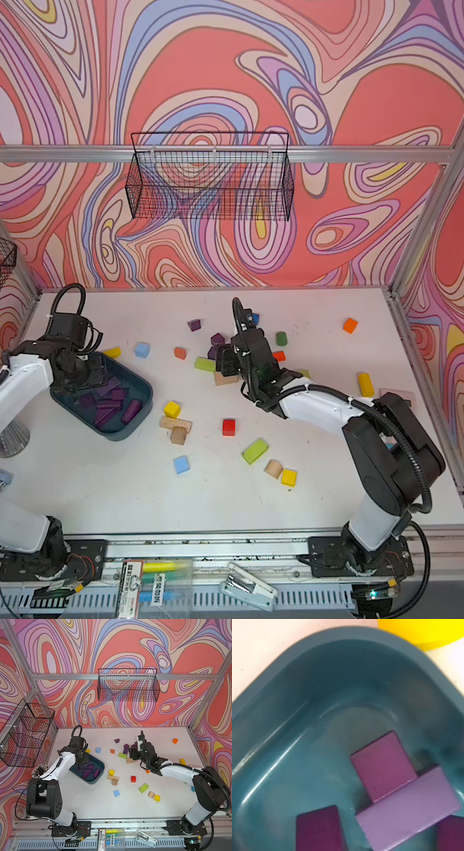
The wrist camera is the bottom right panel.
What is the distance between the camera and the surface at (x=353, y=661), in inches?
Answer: 6.0
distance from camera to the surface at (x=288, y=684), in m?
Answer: 0.142
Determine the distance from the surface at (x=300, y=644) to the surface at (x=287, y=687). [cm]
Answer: 2.2
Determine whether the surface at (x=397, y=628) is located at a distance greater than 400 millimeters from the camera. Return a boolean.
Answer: False
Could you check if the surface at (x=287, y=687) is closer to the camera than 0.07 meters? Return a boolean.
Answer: False
